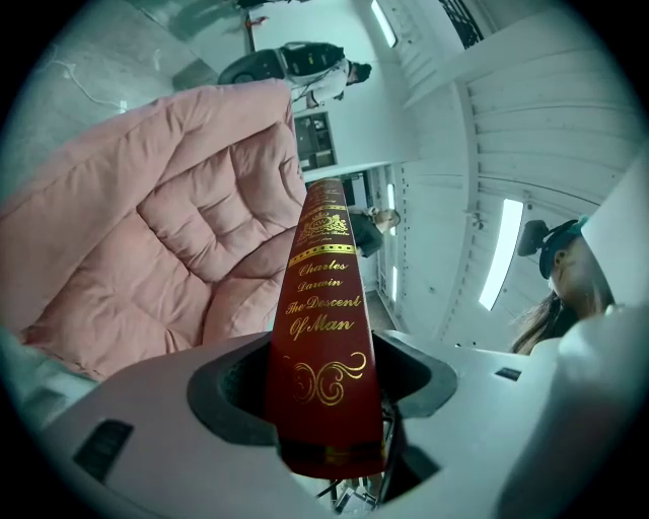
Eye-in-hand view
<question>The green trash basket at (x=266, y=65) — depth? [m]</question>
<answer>Not in the image</answer>
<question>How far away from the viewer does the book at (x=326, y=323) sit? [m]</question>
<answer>About 0.08 m</answer>
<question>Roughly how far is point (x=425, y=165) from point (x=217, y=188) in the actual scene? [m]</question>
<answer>About 3.01 m</answer>
